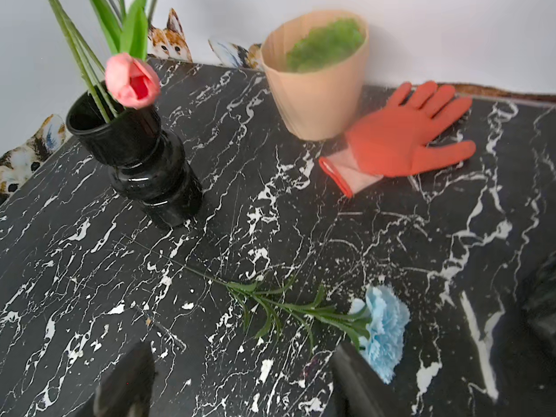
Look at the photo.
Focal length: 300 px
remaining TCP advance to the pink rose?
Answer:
About 13.5 centimetres
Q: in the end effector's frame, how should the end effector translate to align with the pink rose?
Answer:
7.2 centimetres left, then 5.9 centimetres up
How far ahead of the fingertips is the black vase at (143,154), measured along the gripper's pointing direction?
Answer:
About 26.0 centimetres
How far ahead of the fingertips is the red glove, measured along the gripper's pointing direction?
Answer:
About 29.7 centimetres
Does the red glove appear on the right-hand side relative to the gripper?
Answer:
Yep
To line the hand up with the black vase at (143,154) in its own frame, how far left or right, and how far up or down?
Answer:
11.7 centimetres left, then 3.7 centimetres down
